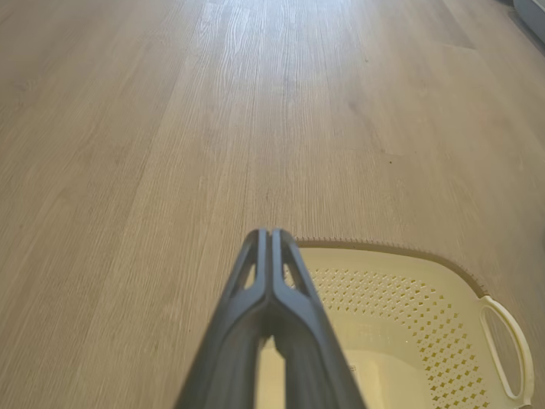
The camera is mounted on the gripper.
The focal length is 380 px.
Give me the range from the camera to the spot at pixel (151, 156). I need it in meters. Estimated at 0.704 m.
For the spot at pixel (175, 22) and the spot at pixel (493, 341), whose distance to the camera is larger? The spot at pixel (175, 22).
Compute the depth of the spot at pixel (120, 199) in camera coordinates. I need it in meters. Somewhere near 0.633 m.
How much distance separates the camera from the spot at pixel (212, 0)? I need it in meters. 1.165 m or so.
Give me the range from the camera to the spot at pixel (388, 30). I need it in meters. About 1.196 m.
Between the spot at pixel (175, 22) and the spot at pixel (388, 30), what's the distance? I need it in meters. Estimated: 0.675 m.
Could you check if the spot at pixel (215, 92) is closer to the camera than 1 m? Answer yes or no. Yes
